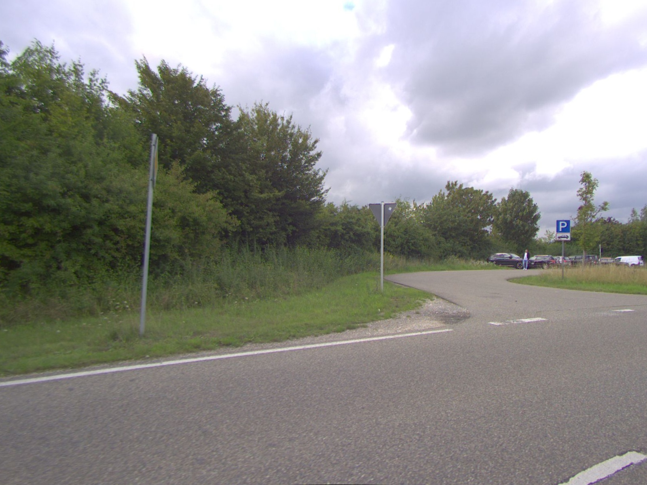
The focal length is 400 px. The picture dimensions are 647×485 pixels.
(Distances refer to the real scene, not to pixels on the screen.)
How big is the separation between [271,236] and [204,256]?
476cm

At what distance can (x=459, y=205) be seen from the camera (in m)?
43.9

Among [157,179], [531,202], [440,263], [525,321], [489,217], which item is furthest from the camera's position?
[531,202]

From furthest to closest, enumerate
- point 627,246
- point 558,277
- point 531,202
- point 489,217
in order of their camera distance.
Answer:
point 627,246, point 531,202, point 489,217, point 558,277

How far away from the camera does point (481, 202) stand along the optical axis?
158 ft

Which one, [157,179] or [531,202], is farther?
[531,202]

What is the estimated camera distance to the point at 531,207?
2231 inches

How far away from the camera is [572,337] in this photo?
20.3 ft

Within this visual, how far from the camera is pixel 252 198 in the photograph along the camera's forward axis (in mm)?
17150

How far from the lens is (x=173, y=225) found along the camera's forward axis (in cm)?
1146

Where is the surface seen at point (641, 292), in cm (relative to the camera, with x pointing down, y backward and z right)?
(159, -1263, 1046)

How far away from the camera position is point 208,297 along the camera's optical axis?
1017cm

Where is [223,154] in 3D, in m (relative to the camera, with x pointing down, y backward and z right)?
(-3.62, -17.42, -4.28)

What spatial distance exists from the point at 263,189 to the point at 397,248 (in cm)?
1803

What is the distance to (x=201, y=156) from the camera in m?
14.5

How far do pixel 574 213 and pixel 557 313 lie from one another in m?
16.8

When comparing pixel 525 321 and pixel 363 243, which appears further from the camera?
pixel 363 243

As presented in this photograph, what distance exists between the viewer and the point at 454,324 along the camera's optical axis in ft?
22.8

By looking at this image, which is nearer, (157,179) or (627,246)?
(157,179)

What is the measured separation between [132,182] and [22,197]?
93.4 inches

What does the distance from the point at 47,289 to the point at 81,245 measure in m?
1.25

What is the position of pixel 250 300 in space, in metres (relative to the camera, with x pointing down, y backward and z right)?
(1.43, -10.36, -1.86)

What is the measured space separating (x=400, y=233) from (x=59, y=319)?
2771cm
